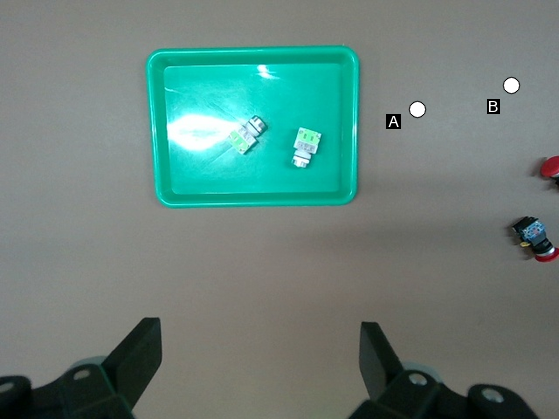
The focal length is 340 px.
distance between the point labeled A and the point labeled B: 6.3 inches
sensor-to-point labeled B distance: 22.2 inches
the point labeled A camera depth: 22.4 inches
